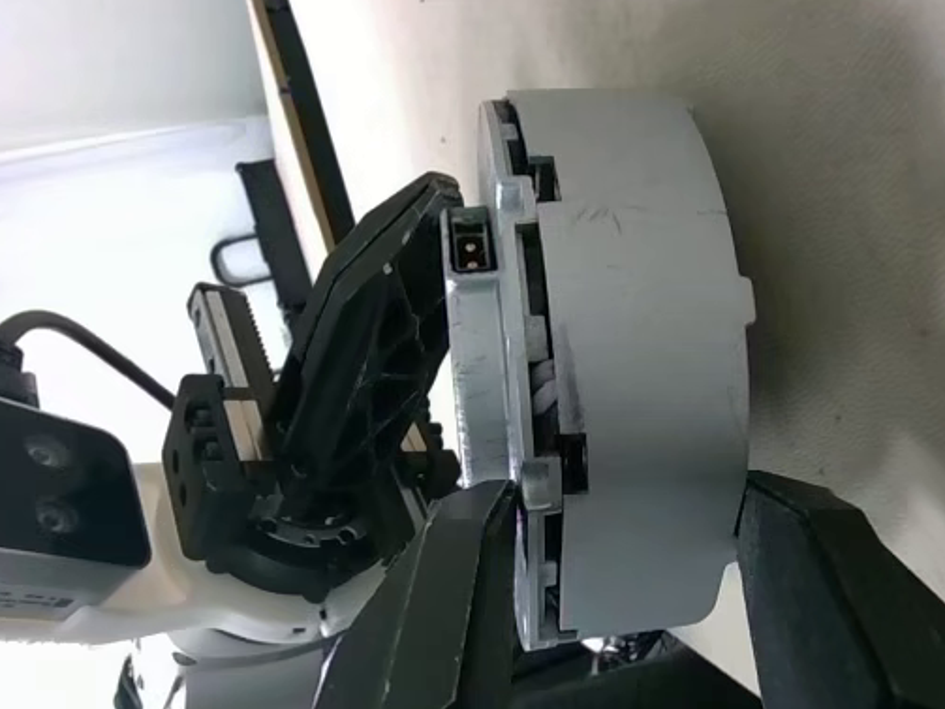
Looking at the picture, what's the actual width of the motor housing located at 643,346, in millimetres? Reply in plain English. A gripper closing on the motor housing located at 643,346 needs an opening of about 39 millimetres.
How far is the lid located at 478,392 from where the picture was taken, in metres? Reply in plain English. From where the picture was taken, the lid located at 478,392 is about 0.102 metres away.
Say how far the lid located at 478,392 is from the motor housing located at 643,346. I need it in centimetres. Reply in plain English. The distance separating the lid located at 478,392 and the motor housing located at 643,346 is roughly 2.5 centimetres.
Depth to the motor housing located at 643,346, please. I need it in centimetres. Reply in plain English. The camera is separated from the motor housing located at 643,346 by 8.9 centimetres.
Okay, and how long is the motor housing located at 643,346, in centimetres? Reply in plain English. The longest visible dimension of the motor housing located at 643,346 is 7.8 centimetres.
